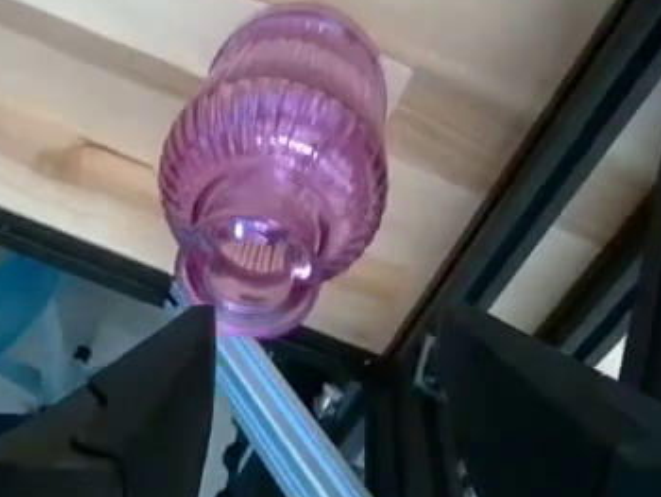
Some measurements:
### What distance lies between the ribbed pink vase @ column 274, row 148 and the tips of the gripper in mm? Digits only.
49

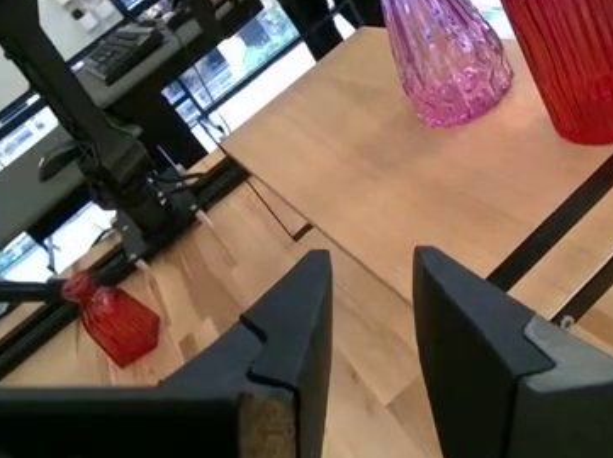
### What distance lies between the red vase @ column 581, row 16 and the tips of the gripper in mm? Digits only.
180

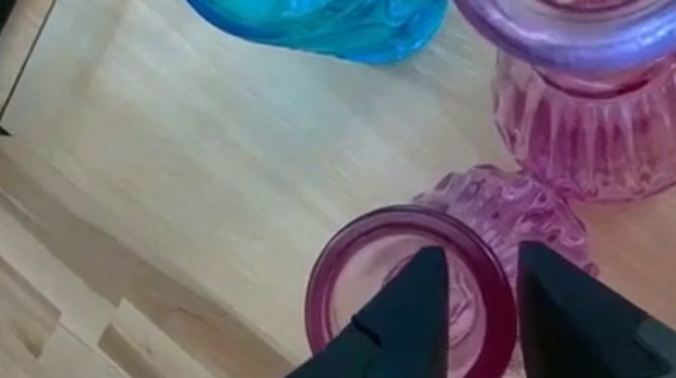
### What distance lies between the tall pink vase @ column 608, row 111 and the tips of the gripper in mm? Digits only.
49

